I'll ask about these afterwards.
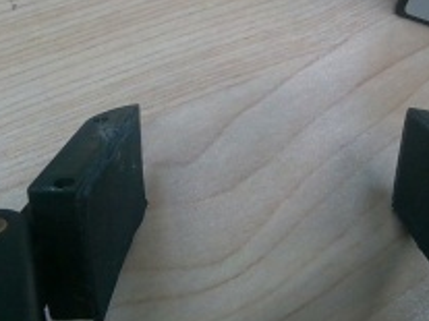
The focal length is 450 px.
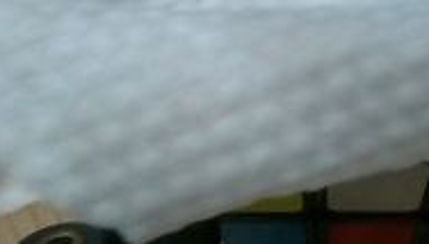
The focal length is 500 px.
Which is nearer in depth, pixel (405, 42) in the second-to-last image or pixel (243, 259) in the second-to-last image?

Pixel (243, 259) in the second-to-last image

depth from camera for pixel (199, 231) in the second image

Approximately 3.3 in

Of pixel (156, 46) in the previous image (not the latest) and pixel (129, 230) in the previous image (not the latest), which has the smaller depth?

Pixel (129, 230) in the previous image (not the latest)

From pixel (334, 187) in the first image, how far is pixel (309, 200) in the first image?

Approximately 0.3 in

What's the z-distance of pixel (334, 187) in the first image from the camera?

Approximately 4.2 in

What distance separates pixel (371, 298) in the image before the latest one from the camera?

Approximately 3.8 in

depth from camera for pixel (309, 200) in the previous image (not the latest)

Approximately 4.2 in

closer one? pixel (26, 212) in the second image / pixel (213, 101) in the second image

Pixel (213, 101) in the second image

